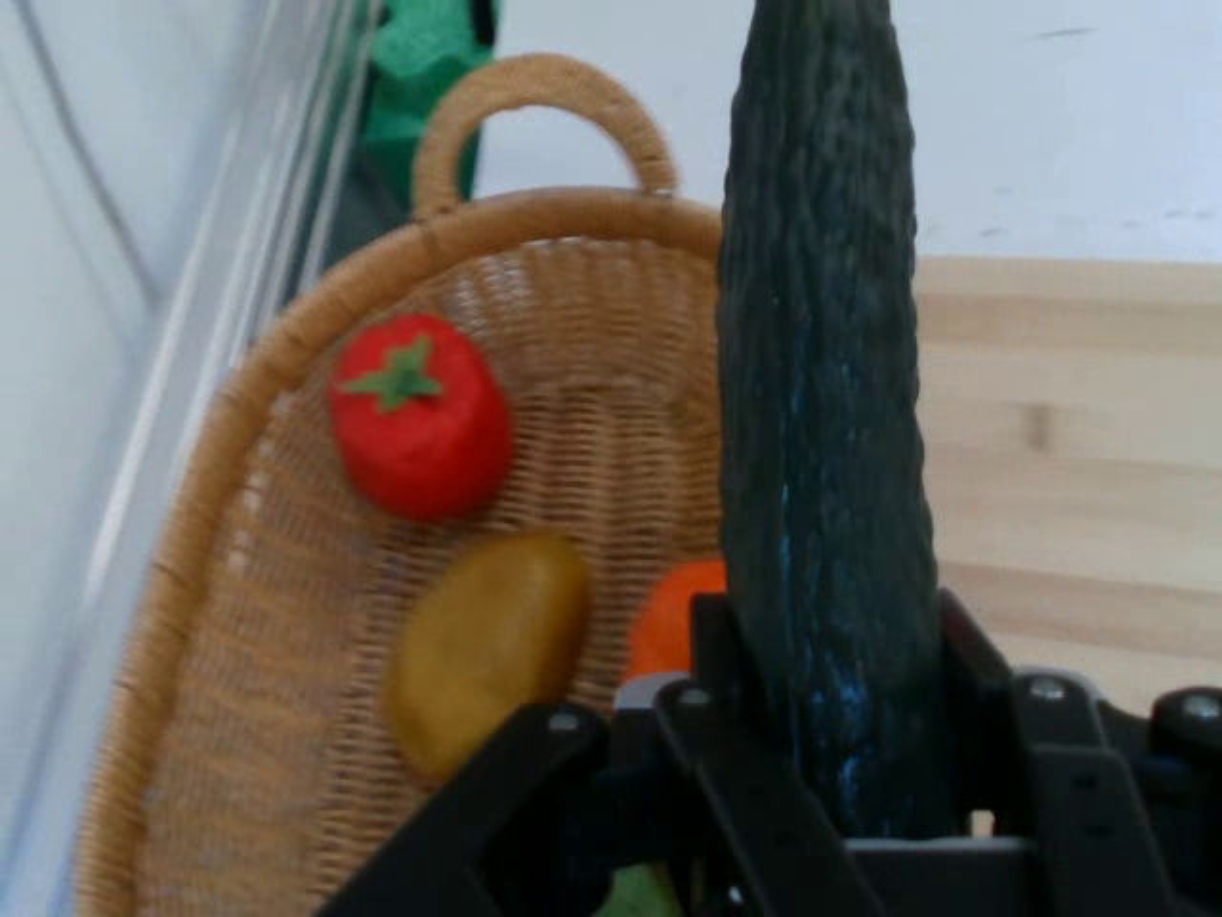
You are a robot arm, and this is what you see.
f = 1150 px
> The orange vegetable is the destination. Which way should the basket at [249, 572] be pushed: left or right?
right
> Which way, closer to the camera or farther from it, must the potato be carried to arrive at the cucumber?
closer
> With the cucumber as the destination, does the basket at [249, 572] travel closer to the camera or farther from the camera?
closer
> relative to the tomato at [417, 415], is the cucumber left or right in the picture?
right
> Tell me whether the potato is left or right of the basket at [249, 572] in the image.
right
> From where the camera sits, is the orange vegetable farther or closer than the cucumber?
farther
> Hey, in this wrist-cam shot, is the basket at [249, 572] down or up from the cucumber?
down
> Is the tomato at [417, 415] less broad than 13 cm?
yes
